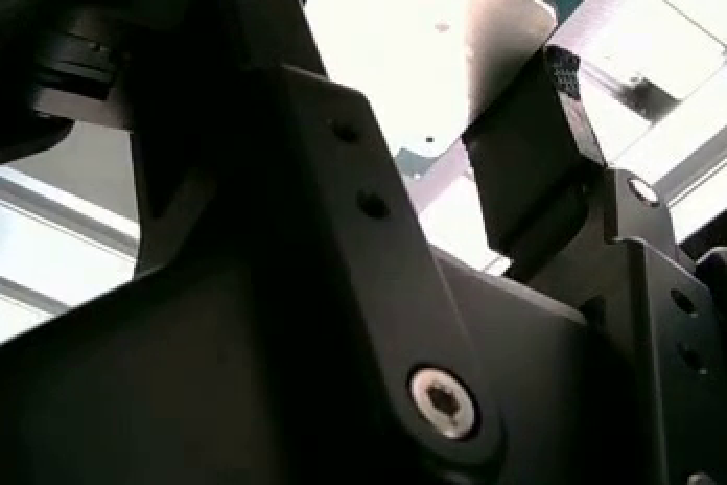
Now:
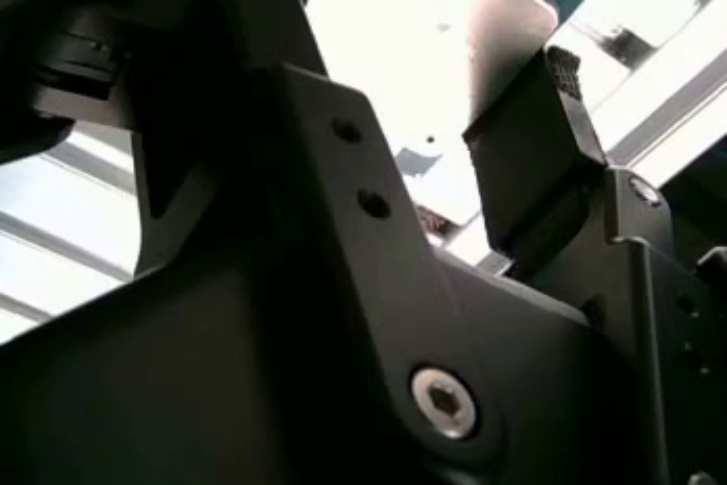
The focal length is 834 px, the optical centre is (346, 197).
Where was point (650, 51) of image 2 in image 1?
[673, 103]
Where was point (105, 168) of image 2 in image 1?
[83, 220]
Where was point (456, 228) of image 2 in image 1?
hidden
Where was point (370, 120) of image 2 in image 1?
on the gripper
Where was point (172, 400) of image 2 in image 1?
on the gripper
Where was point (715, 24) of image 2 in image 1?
out of view
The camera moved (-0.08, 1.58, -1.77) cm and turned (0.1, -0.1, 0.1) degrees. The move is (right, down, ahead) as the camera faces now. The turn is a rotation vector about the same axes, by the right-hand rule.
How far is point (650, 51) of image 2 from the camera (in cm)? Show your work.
In image 1: (673, 103)
Lens distortion: small
Corrected for the turn = (673, 103) rotated by (-0.1, 0.1, -0.1) degrees = (674, 104)
Disparity in y = 104 - 51 = 53 px
Pixels from centre = 104 - 197 = -93 px
Depth = (focal length * move down - pixels from centre * move ahead) / disparity = (834 * 1.58 - (-93) * (-1.77)) / 53 = (1317.72 - 164.61) / 53 = 1153.11 / 53 = 21.8 cm
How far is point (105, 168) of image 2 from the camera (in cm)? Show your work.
In image 1: (83, 220)
Lens distortion: small
Corrected for the turn = (83, 220) rotated by (-0.1, 0.1, -0.1) degrees = (85, 222)
Disparity in y = 222 - 168 = 54 px
Pixels from centre = 222 - 197 = 25 px
Depth = (focal length * move down - pixels from centre * move ahead) / disparity = (834 * 1.58 - 25 * (-1.77)) / 54 = (1317.72 - (-44.25)) / 54 = 1361.97 / 54 = 25.2 cm
